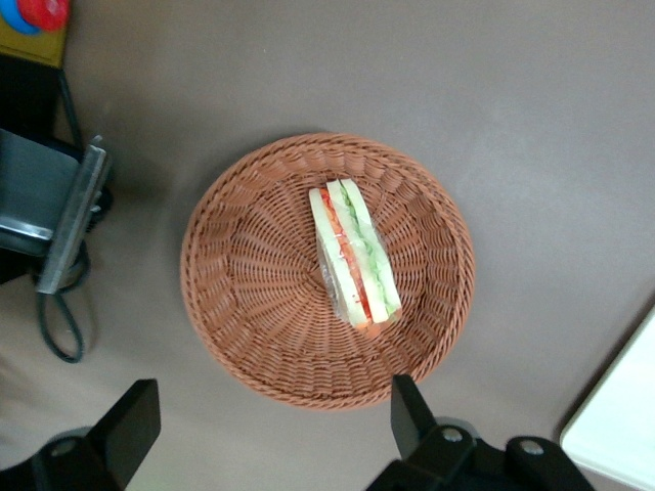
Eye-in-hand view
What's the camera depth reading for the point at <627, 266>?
442 mm.
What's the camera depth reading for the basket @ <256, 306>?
457 mm.
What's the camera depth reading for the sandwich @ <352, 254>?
351 mm.
